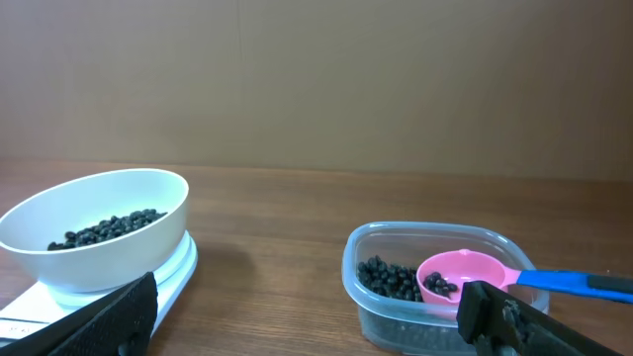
From the camera, how far is the spot at pixel (220, 50) in mm? Format: JSON
Answer:
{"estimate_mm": 569}
How far away does the plain tan wall at (316, 80) sit from the point where this was shot in mm? Format: JSON
Answer:
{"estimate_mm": 569}
camera to the spot at pixel (316, 47) distance pls
Report lengths in mm. Format: JSON
Answer:
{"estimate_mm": 547}
Report the depth value at the spot at pixel (313, 148). Report lengths in mm. Format: JSON
Answer:
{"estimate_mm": 626}
From the camera, how far is the spot at pixel (344, 178) in mm? Format: JSON
Answer:
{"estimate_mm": 596}
Now find how far the plain tan wall at (316, 80) is from the spot at pixel (494, 133). Report lengths in mm. Format: JSON
Answer:
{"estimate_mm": 329}
Depth to the spot at pixel (494, 133), please. Report lengths in mm. Format: JSON
Answer:
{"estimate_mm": 568}
